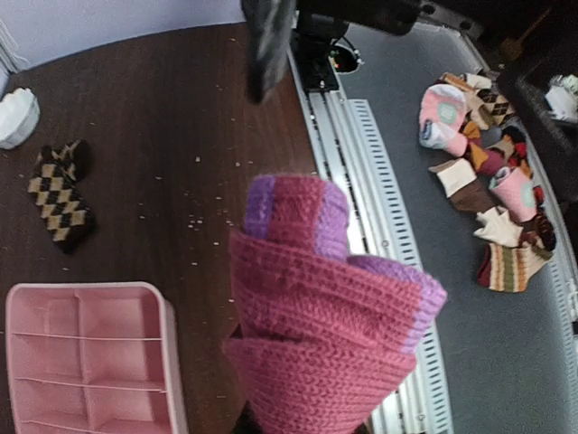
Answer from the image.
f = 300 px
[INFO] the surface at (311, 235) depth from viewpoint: 7 cm
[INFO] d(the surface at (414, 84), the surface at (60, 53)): 89 cm
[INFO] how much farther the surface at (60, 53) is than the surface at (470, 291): 10 cm
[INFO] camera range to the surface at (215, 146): 47 cm
